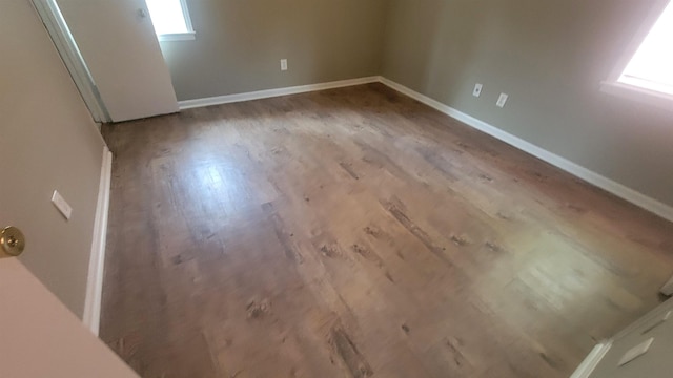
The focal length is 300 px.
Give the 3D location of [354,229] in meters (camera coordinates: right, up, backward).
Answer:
(0.11, -0.24, -1.80)

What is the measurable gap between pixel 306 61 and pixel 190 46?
1.24 m

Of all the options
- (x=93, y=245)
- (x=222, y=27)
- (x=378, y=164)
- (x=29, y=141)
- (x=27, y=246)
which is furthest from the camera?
(x=222, y=27)

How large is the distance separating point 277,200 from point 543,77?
2.32m

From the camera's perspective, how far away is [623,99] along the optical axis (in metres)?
2.03

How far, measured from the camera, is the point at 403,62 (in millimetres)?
3652

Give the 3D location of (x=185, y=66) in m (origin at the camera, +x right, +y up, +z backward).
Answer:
(-1.51, 1.22, -3.00)

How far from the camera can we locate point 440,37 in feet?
10.2

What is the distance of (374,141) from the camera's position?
2744 millimetres

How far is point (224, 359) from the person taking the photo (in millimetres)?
1182

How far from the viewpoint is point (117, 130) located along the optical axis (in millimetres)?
2719

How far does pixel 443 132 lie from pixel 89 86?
3.25 m

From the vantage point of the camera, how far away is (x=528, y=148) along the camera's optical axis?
2.64 metres

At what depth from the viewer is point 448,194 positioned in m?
2.12

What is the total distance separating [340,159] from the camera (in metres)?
2.47

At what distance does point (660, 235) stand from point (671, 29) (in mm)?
1250

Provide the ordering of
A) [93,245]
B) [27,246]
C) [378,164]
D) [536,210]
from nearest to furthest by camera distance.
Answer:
[27,246]
[93,245]
[536,210]
[378,164]

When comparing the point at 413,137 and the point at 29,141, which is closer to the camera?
the point at 29,141

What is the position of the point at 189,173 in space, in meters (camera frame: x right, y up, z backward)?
(-1.08, 0.11, -2.22)

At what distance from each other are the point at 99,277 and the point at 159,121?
75.6 inches

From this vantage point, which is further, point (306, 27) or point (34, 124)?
point (306, 27)

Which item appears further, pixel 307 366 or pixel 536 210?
pixel 536 210

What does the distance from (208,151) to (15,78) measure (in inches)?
50.3
